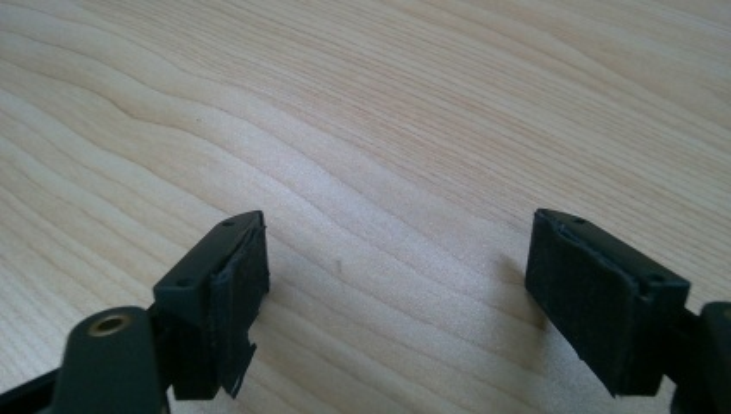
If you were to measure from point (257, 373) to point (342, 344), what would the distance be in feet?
0.073

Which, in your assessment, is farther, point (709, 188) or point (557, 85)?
point (557, 85)

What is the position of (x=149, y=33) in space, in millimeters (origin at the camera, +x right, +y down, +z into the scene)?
(-92, -74, 158)

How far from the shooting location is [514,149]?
129mm

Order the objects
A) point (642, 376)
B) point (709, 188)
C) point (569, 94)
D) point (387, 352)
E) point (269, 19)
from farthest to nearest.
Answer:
point (269, 19)
point (569, 94)
point (709, 188)
point (387, 352)
point (642, 376)

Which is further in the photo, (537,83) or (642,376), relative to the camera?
(537,83)

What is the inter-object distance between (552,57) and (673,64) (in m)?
0.048

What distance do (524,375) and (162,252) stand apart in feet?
0.343

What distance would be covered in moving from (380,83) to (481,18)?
6.2cm

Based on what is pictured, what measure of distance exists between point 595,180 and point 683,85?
66 mm

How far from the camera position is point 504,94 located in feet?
0.466

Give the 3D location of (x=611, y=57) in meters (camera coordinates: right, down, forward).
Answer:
(0.101, -0.061, 0.153)

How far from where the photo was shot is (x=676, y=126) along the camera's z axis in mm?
134

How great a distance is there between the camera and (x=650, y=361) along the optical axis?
62mm

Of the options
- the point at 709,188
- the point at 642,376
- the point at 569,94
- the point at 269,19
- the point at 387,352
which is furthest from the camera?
the point at 269,19

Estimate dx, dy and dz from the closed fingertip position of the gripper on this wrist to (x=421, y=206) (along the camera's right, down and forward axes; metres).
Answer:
(0.009, -0.007, 0.005)

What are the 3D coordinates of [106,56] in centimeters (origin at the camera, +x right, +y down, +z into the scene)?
(-10.5, -6.1, 15.1)

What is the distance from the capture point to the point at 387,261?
10.8 cm

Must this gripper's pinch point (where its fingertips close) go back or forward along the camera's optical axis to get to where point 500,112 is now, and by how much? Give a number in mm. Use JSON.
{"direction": "forward", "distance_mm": 25}

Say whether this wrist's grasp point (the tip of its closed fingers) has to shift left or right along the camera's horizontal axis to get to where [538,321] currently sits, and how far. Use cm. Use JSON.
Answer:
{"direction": "right", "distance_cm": 3.8}

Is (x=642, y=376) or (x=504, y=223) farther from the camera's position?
(x=504, y=223)

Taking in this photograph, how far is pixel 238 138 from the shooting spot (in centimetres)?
13.0

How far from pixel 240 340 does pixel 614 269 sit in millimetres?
68

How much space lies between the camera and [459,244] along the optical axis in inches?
4.37

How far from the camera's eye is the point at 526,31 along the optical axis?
0.526 feet

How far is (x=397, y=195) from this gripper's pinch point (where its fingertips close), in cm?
1.2

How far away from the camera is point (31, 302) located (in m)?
0.102
